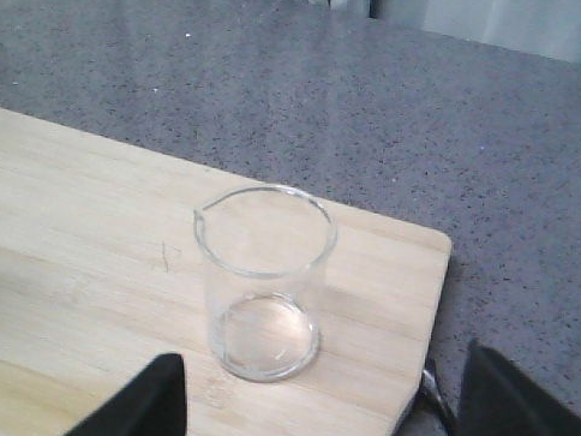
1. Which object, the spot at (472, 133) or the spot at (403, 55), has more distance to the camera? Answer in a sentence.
Measured from the camera, the farther of the spot at (472, 133) and the spot at (403, 55) is the spot at (403, 55).
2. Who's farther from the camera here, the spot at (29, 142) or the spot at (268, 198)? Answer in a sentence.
Seen from the camera, of the spot at (29, 142) and the spot at (268, 198) the further one is the spot at (29, 142).
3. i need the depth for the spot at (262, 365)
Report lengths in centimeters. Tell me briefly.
The spot at (262, 365) sits 22.3 centimetres from the camera.
